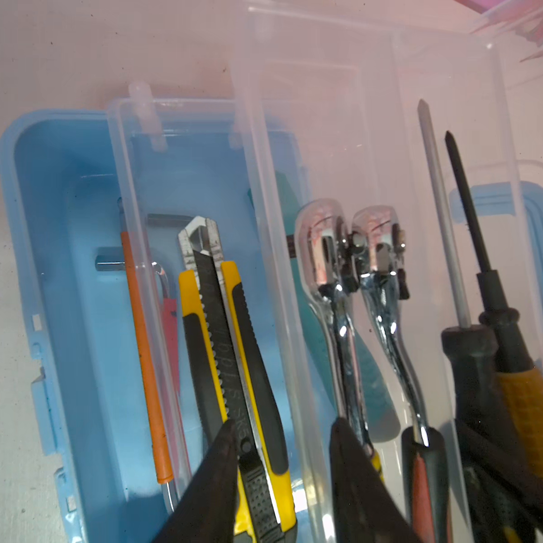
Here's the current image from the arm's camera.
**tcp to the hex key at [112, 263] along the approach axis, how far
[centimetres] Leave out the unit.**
13.5

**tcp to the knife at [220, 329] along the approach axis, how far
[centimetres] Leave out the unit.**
4.1

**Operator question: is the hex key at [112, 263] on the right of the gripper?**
no

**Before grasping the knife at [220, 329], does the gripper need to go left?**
yes

